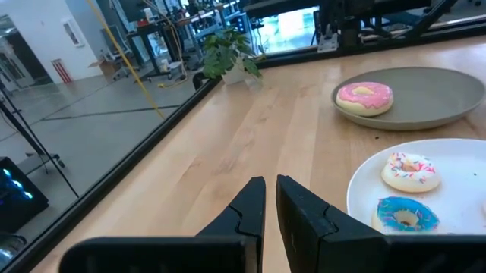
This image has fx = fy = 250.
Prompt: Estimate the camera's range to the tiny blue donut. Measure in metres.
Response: The tiny blue donut sits about 0.216 meters away.

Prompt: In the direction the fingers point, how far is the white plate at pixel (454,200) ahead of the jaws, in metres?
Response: Still 0.103 meters.

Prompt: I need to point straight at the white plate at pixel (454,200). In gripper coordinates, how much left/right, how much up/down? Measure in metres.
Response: Aligning the claw with the white plate at pixel (454,200) in the gripper's frame takes 0.190 meters to the right and 0.080 meters down.

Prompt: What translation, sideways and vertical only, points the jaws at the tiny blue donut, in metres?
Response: Correction is 0.129 meters to the right and 0.082 meters down.

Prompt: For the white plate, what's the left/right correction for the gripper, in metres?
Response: 0.190 meters to the right, roughly.

